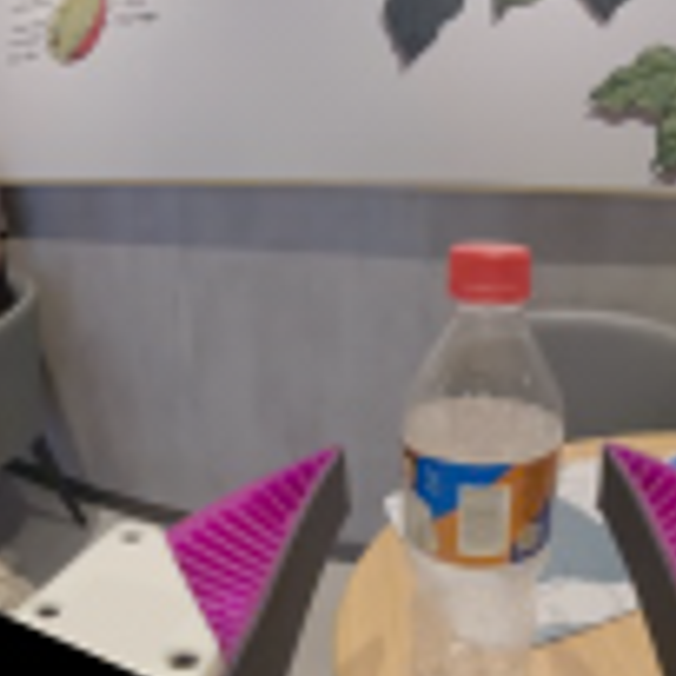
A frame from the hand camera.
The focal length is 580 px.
How far from the camera would you say the point at (169, 162) is?
A: 61.7 cm
B: 28.2 cm
C: 134.8 cm
D: 12.9 cm
=> C
Would the point at (16, 155) be farther from the viewpoint than the point at (672, 215)?
A: Yes
B: No
=> A
Depth estimate for the point at (666, 43), please.
A: 259.6 cm
B: 63.2 cm
C: 101.3 cm
D: 162.1 cm
=> C
